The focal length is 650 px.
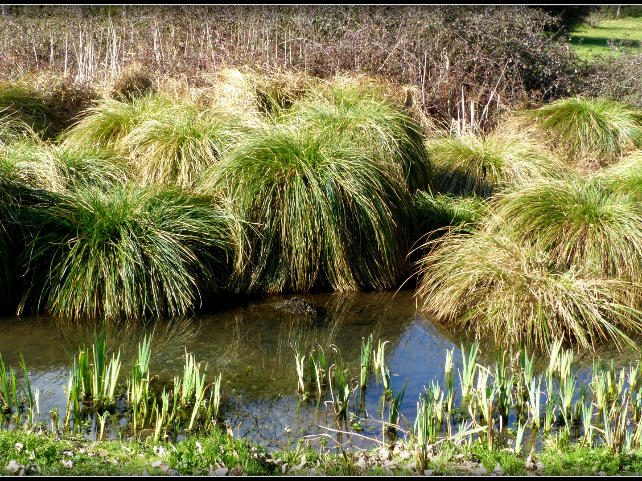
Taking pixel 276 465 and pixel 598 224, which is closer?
pixel 276 465

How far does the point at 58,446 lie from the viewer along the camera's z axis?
332cm

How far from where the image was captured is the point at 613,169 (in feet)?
26.9

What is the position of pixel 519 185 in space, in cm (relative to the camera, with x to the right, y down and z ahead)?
(245, -68, 799)

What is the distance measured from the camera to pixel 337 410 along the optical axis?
4072mm

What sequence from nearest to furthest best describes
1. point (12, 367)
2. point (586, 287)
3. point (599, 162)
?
1. point (12, 367)
2. point (586, 287)
3. point (599, 162)

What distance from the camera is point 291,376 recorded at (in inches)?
186

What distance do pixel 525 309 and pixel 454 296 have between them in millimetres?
677

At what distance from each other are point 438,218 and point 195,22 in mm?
7631

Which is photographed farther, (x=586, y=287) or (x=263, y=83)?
(x=263, y=83)

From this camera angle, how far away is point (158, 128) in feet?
24.8

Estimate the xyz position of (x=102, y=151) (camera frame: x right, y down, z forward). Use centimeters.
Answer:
(-254, -103, 748)

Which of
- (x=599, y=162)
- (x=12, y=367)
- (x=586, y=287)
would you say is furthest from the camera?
(x=599, y=162)

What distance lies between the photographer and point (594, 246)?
618 cm

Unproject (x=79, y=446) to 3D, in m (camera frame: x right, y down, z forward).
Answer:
(-1.29, 1.10, 3.43)

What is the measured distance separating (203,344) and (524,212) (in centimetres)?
349

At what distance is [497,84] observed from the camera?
11840mm

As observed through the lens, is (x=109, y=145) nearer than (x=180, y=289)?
No

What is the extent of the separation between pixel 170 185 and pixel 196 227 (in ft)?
2.63

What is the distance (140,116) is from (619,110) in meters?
7.38

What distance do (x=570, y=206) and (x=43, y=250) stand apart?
16.7ft

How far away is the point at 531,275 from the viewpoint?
551 cm

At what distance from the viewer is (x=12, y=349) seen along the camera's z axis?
4.97m
